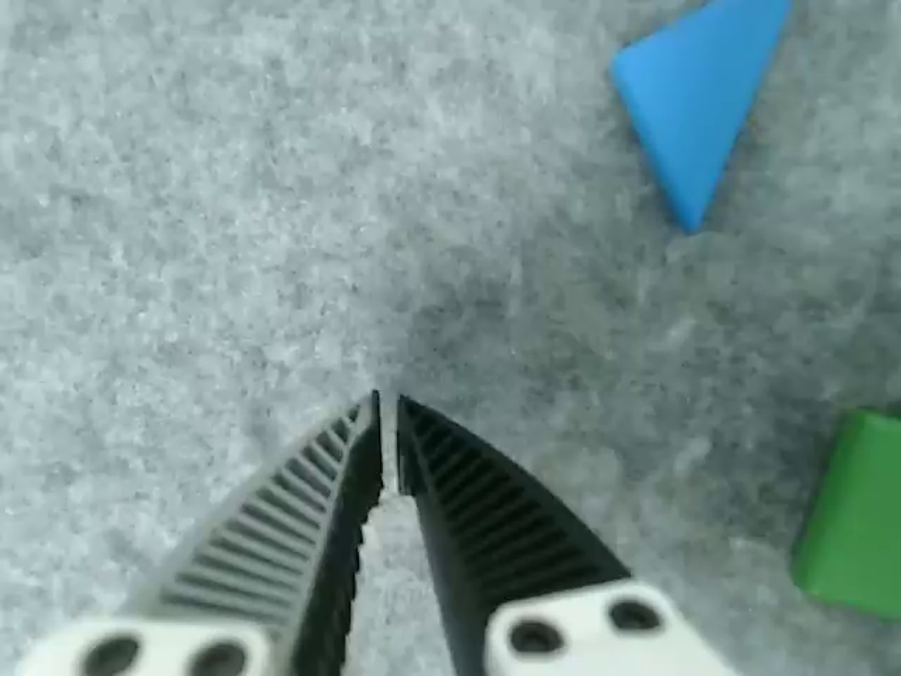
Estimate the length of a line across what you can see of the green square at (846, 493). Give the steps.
Actual size: about 3.2 cm
Edge pixels: (846, 420), (846, 603)
Size in pixels = 603 - 420 = 183 px
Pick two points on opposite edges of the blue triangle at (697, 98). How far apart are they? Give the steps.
Actual size: about 2.4 cm
Edge pixels: (614, 63), (744, 118)
Size in pixels = sqrt((744 - 614)^2 + (118 - 63)^2) = 141 px
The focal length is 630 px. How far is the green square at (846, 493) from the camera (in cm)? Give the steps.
Depth = focal length * actual size / size in pixels = 630 * 3.2 / 183 = 11.0 cm
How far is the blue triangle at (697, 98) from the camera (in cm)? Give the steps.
Depth = focal length * actual size / size in pixels = 630 * 2.4 / 141 = 10.7 cm
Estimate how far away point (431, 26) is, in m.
0.120
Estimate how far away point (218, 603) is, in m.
0.078
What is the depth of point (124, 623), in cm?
7.1
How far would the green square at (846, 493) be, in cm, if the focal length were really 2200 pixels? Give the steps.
Depth = focal length * actual size / size in pixels = 2200 * 3.2 / 183 = 38.5 cm
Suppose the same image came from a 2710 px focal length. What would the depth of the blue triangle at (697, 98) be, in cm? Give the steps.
Depth = focal length * actual size / size in pixels = 2710 * 2.4 / 141 = 46.1 cm
